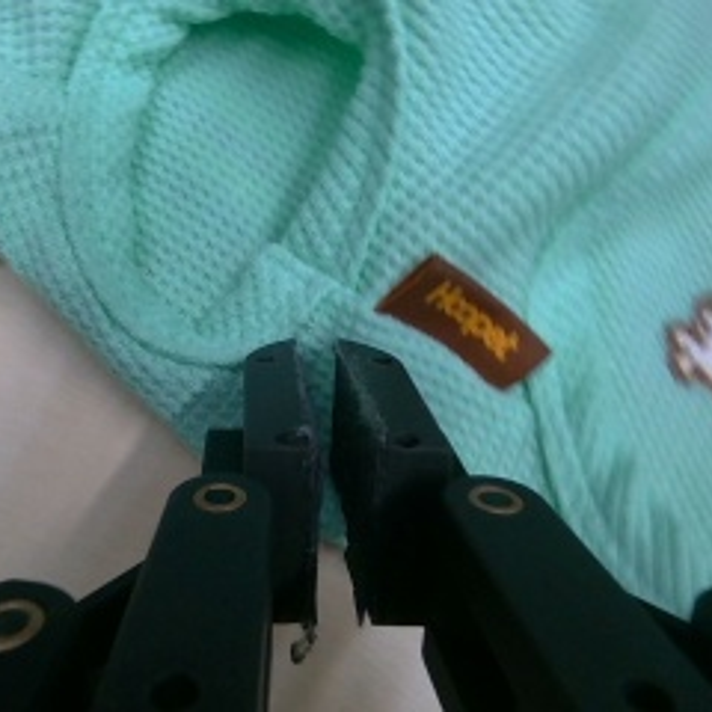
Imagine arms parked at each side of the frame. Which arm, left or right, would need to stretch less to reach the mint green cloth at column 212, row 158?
left
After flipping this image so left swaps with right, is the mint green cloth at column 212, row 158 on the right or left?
right
